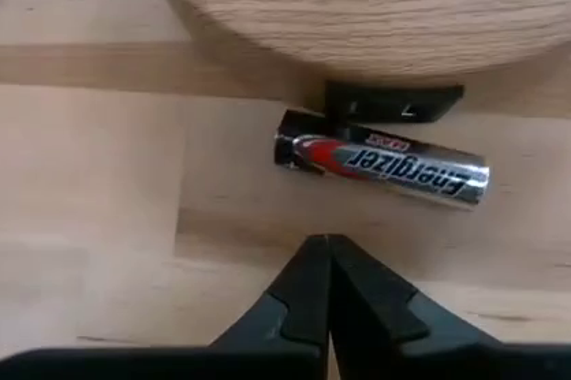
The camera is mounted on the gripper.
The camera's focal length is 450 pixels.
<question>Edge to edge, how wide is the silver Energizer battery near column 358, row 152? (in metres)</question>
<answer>0.012m</answer>
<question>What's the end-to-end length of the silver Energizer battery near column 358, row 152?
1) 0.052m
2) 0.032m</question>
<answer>1)</answer>
